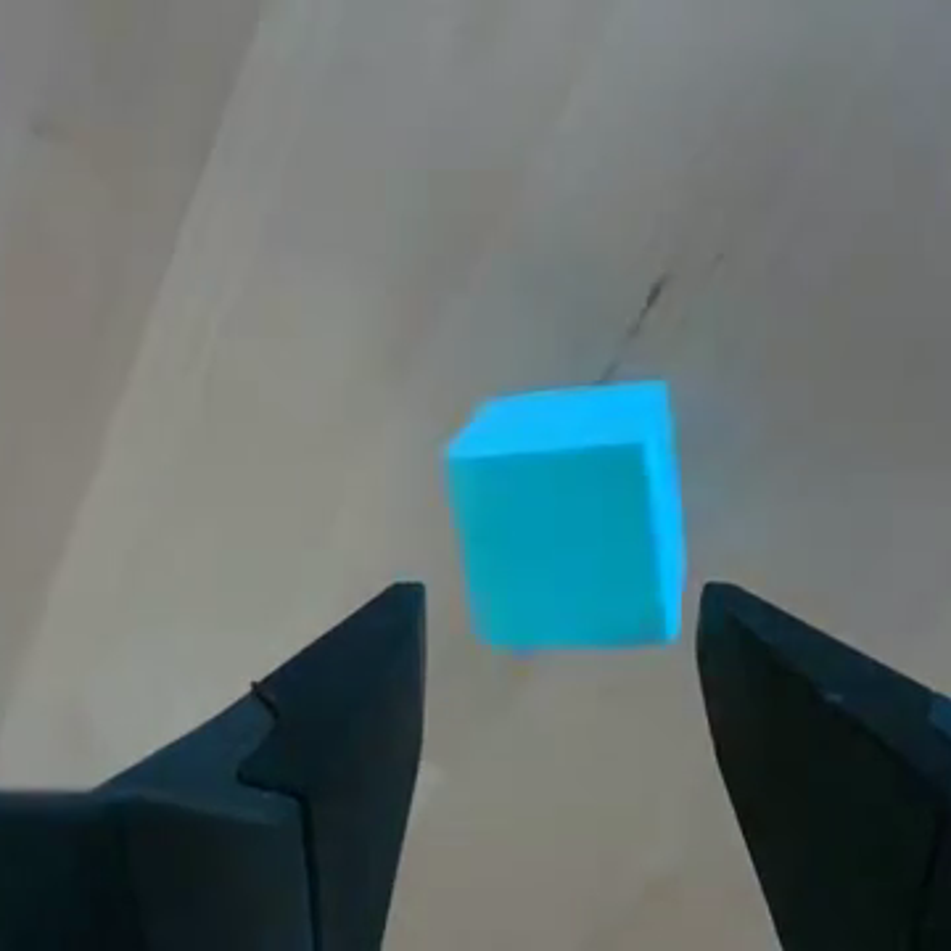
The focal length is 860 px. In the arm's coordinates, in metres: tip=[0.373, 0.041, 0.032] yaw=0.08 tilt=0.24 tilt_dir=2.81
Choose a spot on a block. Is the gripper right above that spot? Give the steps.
Block: pixel (561, 453)
Spot straight below the gripper: (572, 589)
Error right in the picture ~ -0.002 m
Error up in the picture ~ 0.021 m
Picture right, in the arm's axes = (cos(yaw), sin(yaw)) = (cos(0.08), sin(0.08)) = (0.997, 0.080)
Picture up, in the arm's axes = (-sin(yaw), cos(yaw)) = (-0.080, 0.997)
Move = error right * picture right + error up * picture up = -0.002 * (0.997, 0.080) + 0.021 * (-0.080, 0.997) = (-0.004, 0.021) m
Goal = tip + move = (0.373, 0.041) + (-0.004, 0.021) = (0.369, 0.062) m
Distance to move = sqrt((-0.004)**2 + 0.021**2) = 0.021 m
Lined up (within 0.02 m)? 0.021 >= 0.02, so no
